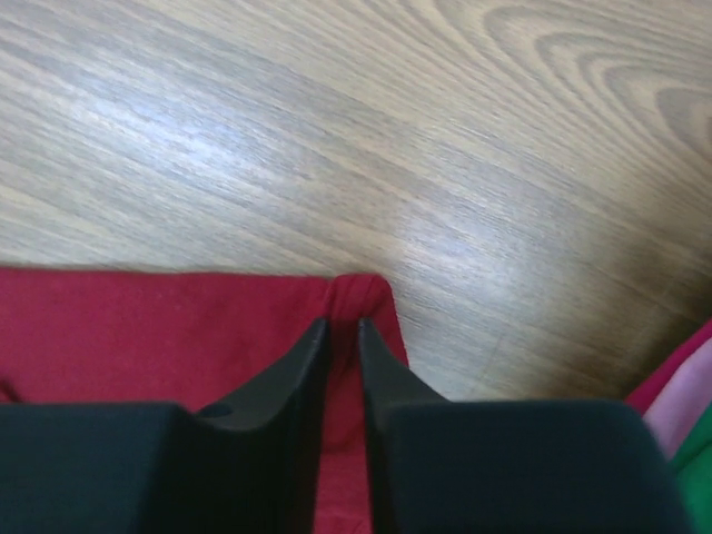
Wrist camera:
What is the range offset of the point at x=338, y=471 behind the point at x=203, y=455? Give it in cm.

Roughly 12.6 cm.

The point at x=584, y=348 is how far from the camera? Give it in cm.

Roughly 16.9 cm from the viewpoint.

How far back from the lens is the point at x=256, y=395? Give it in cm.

About 8.4 cm.

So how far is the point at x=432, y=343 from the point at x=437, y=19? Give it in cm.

roughly 11.6 cm

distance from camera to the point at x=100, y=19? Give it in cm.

14.9 cm.

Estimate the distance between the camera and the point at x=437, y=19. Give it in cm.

The depth is 14.9 cm.

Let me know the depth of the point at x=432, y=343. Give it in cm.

Depth: 16.9 cm.

